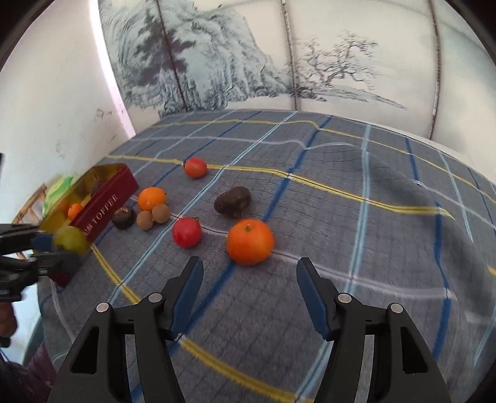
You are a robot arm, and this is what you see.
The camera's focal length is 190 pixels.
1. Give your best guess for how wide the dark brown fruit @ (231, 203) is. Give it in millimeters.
roughly 29 millimeters
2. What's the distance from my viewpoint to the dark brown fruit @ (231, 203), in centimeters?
roughly 19.3 centimeters
